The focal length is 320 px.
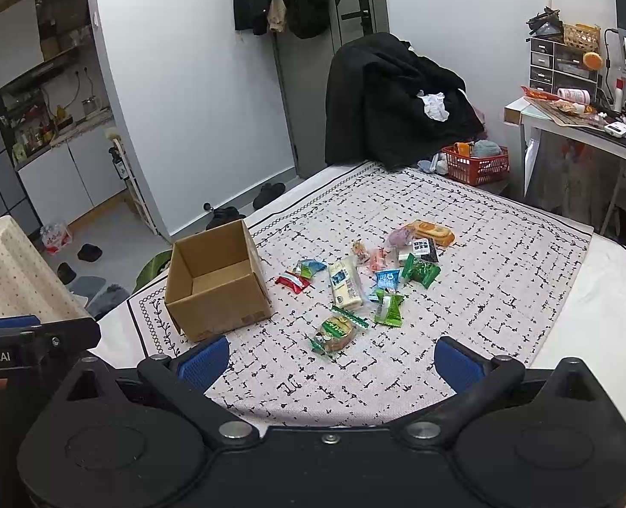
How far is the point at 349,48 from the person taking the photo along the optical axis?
77.0 centimetres

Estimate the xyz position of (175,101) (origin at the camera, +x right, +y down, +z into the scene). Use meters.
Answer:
(-0.664, -0.725, 1.308)

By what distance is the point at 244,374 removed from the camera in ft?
1.41

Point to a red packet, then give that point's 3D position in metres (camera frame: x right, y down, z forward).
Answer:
(292,281), at (-0.035, 0.048, 0.557)

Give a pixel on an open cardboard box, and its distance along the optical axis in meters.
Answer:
(219,287), 0.448 meters

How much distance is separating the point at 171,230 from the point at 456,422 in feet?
5.56

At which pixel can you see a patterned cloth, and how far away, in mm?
(472,304), 442 mm

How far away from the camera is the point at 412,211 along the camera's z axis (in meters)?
0.67

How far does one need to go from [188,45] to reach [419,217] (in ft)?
4.48

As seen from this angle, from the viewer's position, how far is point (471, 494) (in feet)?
0.12

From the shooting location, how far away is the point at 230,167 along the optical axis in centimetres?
166.7

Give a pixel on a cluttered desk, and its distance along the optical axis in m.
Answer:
[579, 124], 0.438 m

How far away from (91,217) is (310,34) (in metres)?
2.09

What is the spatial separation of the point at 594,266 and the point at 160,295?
867mm

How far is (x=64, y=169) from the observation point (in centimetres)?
185.0

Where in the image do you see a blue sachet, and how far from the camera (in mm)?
[387, 278], 498 mm

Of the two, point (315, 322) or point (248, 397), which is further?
point (315, 322)

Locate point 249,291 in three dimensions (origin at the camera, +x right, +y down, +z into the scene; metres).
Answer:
(-0.094, 0.056, 0.469)

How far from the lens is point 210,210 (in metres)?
1.65

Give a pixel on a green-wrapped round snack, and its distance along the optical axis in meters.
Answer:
(337, 331), 0.433 meters

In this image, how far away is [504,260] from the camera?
0.49 m

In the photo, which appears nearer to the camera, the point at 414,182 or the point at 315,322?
the point at 315,322

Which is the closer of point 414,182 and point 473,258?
point 473,258
